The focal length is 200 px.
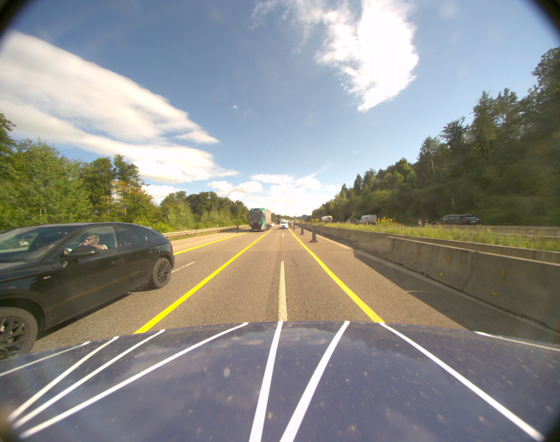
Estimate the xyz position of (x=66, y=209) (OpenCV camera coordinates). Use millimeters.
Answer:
(-20904, -1328, 19107)

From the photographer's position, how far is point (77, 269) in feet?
9.00

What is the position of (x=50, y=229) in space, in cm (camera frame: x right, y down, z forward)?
(-2204, 62, 1877)

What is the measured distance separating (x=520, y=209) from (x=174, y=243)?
40.5m

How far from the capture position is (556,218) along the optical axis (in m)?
19.3

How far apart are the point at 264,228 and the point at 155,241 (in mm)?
25946

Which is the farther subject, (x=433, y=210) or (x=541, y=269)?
(x=433, y=210)

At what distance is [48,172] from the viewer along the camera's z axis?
1968cm

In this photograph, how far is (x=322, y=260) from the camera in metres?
8.07

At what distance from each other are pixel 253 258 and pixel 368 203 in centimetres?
5844

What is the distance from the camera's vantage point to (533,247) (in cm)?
457

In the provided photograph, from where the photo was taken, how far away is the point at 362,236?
12.1 metres

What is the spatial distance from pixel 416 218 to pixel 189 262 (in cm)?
4436

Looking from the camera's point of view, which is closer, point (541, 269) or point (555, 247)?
point (541, 269)

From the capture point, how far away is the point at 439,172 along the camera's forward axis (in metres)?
75.5

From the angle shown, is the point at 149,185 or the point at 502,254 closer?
the point at 502,254

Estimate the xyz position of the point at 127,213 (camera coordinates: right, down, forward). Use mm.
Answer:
(-44886, -2832, 57472)

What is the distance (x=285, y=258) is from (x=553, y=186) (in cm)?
3104

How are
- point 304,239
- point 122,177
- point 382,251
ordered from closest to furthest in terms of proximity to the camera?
point 382,251
point 304,239
point 122,177

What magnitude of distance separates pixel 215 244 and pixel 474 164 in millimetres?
79543

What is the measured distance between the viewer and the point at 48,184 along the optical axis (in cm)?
1837

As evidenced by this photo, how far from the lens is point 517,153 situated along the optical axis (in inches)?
1842

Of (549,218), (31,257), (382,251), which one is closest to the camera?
(31,257)
